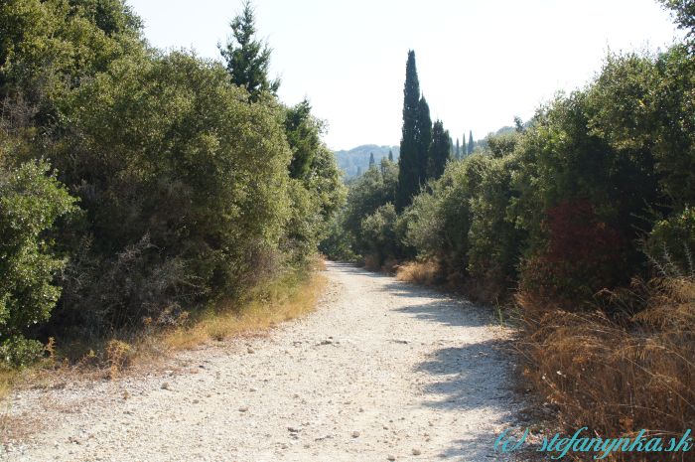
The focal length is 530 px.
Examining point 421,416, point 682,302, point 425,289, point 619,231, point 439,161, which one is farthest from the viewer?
point 439,161

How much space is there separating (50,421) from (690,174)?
389 inches

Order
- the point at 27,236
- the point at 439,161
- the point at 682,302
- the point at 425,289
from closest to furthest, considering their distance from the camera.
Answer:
the point at 682,302, the point at 27,236, the point at 425,289, the point at 439,161

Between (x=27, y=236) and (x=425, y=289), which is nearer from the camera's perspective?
(x=27, y=236)

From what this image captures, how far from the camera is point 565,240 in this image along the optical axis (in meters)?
10.9

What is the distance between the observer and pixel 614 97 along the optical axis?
32.2ft

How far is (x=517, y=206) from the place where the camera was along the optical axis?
15.1m

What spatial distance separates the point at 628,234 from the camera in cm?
1050

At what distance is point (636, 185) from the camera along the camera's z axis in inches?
413

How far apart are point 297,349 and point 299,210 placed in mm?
7462

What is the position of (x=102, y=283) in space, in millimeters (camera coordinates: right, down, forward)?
(-4744, 1020, 10297)

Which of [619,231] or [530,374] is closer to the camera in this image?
[530,374]

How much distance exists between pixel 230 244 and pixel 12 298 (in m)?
5.77

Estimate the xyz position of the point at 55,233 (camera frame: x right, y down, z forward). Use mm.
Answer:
(-5371, 55, 9758)

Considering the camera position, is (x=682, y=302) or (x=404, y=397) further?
(x=404, y=397)

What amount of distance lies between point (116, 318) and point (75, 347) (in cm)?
126

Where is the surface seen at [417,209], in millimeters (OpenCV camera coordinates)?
(5432, -1695, 41219)

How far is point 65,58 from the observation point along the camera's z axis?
13.6 m

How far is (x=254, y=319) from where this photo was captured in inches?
541

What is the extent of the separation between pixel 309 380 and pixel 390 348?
3.05 metres

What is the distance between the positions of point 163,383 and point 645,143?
9497mm

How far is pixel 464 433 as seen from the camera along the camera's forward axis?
6.12 m

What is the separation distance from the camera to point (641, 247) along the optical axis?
30.7 ft
